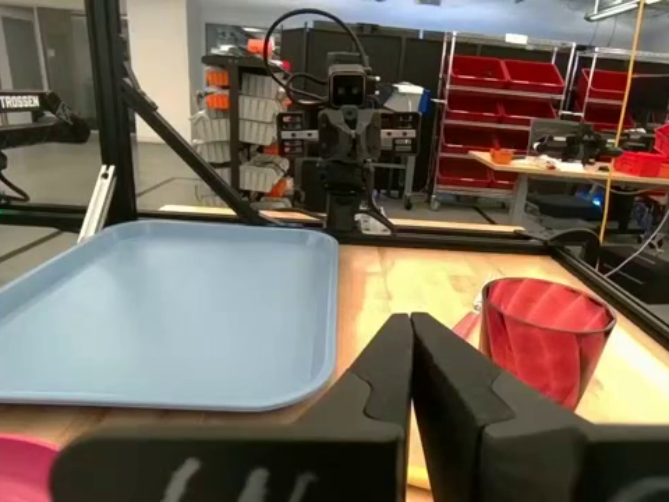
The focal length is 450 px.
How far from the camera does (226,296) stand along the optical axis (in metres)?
0.54

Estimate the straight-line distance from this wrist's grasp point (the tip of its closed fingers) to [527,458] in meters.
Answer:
0.06

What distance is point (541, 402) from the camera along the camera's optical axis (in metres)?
0.06

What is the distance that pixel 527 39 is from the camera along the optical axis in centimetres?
410.9

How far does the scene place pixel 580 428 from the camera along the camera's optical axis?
0.115 feet

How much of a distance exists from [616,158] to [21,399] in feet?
9.82

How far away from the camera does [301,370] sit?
40.3 centimetres

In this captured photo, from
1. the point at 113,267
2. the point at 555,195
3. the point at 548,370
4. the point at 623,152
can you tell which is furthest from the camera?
the point at 555,195

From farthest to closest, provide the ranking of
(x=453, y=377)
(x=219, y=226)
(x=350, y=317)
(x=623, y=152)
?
(x=623, y=152), (x=219, y=226), (x=350, y=317), (x=453, y=377)

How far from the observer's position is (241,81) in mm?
2617

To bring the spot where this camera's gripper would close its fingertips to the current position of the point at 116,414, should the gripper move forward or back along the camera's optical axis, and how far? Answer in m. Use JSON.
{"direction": "forward", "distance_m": 0.233}

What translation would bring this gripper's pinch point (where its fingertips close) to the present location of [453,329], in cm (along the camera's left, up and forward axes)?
(-11.4, -6.8, 38.1)

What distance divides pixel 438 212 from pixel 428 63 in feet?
4.74

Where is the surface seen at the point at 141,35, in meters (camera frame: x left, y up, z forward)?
(2.002, 2.239, 4.800)

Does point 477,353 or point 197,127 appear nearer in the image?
point 477,353

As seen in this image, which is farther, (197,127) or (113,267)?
(197,127)

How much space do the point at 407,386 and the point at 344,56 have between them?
618mm

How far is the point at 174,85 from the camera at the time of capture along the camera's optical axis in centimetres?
492.5

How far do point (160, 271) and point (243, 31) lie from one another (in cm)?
480.9

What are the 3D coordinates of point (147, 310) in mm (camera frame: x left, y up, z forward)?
(201, -64, 496)

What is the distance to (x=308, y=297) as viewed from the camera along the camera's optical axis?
1.791ft

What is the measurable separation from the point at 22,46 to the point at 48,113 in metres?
4.99

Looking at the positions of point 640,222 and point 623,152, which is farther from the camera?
point 640,222

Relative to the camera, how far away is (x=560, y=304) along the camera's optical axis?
0.33 m

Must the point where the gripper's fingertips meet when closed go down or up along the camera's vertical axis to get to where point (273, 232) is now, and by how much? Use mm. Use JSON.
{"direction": "up", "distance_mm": 49}

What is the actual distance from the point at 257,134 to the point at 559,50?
10.401 ft

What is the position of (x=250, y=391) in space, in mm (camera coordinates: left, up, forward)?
(68, -115, 372)
